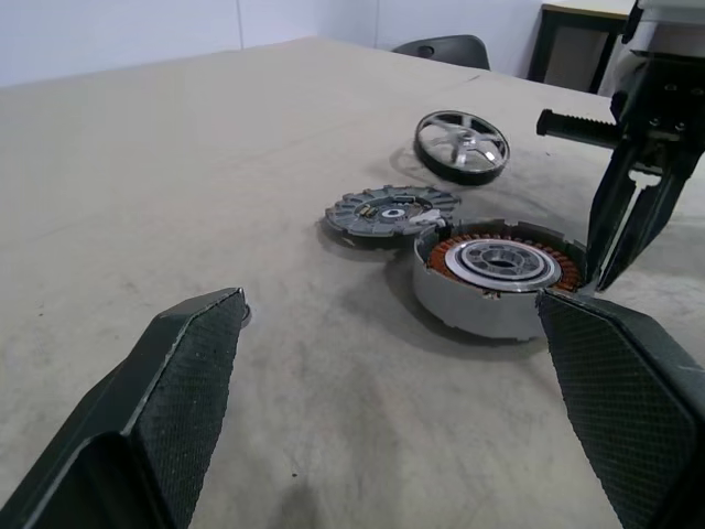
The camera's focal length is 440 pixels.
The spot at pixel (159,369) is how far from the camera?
6.4 centimeters
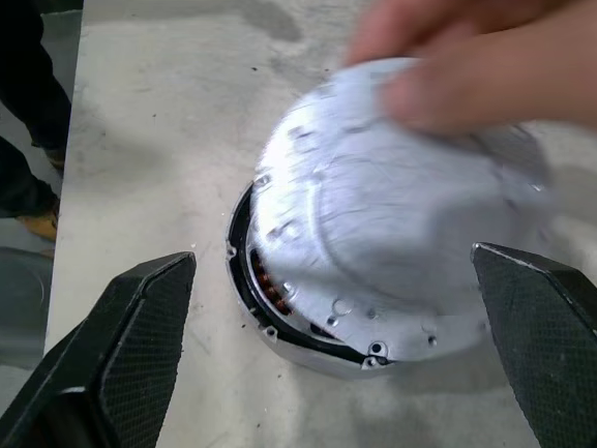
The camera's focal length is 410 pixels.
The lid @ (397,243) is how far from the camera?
11.2 centimeters
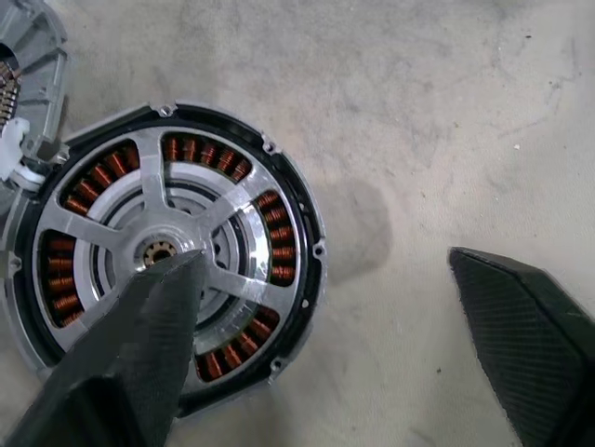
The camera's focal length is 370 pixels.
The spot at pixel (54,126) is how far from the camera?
12.5 centimeters
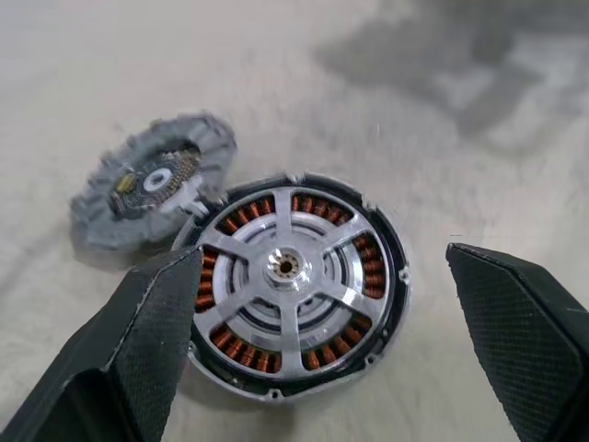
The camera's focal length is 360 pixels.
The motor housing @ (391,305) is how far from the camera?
14.0 centimeters
